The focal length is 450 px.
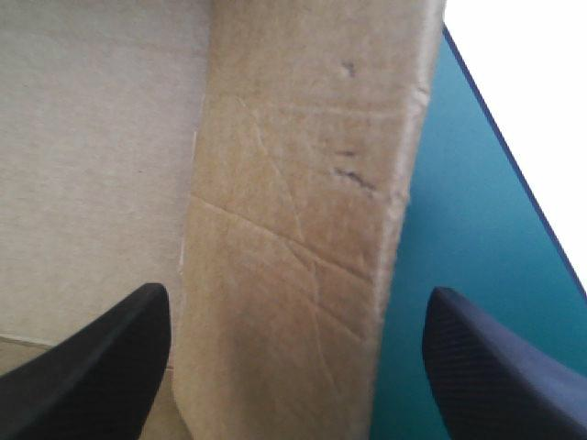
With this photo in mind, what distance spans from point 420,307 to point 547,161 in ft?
0.270

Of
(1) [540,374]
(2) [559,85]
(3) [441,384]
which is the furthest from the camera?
(2) [559,85]

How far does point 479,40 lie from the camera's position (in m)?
0.188

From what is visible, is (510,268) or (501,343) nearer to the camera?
(501,343)

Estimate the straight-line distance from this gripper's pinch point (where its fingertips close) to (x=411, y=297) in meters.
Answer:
0.098

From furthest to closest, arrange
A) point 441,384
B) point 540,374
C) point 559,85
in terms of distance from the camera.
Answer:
1. point 559,85
2. point 441,384
3. point 540,374

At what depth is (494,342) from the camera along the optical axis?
90 mm

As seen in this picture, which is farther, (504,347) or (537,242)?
(537,242)

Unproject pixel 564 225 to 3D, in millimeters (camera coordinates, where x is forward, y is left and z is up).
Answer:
(195, -116, -12)

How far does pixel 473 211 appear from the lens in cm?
19.7

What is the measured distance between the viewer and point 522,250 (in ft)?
0.645

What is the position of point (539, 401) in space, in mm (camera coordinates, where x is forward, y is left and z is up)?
(71, -38, -32)

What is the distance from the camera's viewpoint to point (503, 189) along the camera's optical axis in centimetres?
19.4

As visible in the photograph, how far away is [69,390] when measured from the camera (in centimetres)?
7.1

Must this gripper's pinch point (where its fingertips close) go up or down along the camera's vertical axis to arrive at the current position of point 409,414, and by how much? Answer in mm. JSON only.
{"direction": "down", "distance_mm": 69}

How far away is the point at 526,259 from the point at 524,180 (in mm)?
34

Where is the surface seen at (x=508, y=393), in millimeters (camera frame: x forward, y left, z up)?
(80, -38, -34)

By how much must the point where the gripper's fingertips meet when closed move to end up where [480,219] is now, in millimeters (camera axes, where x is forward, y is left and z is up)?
(74, -80, 23)

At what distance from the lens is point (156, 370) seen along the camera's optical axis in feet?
0.366

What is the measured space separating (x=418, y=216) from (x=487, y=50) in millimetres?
74

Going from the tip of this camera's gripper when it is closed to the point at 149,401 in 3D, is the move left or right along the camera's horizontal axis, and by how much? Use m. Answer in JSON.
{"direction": "left", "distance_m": 0.036}

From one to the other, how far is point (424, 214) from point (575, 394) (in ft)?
0.422

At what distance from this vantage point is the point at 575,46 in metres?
0.184

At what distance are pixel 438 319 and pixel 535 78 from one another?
0.127 metres

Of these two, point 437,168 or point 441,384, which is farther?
point 437,168

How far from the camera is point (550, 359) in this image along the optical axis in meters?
0.086
